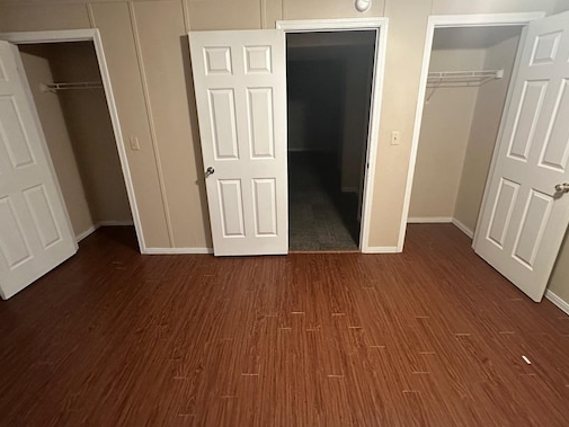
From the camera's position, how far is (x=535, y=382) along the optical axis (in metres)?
1.68

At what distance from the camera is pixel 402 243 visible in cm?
293

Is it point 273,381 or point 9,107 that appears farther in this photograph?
point 9,107

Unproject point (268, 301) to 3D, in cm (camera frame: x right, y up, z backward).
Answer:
(-13, -70, -231)

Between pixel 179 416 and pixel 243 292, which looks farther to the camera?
pixel 243 292

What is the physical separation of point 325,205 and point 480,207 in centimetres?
187

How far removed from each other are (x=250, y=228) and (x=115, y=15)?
2122 mm

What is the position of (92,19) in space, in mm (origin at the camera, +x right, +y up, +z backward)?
(-1557, 1576, -2181)

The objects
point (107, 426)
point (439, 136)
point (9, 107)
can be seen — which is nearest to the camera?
point (107, 426)

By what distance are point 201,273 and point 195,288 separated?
227 millimetres

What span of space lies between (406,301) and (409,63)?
1928mm

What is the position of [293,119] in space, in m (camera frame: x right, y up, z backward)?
(0.24, 2.71, -8.01)

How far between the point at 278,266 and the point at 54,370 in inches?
69.2

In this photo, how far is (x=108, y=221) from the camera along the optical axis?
3.61 meters

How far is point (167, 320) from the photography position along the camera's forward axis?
2135 millimetres

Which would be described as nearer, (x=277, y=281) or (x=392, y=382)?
(x=392, y=382)

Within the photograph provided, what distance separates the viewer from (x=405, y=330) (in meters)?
2.03

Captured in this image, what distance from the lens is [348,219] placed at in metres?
3.68

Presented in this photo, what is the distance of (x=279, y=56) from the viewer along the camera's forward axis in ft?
7.28

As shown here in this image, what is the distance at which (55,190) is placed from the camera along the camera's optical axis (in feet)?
8.88

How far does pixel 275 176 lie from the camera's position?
261 cm

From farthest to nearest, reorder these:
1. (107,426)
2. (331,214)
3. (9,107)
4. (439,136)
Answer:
(331,214), (439,136), (9,107), (107,426)

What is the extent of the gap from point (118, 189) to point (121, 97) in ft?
4.53
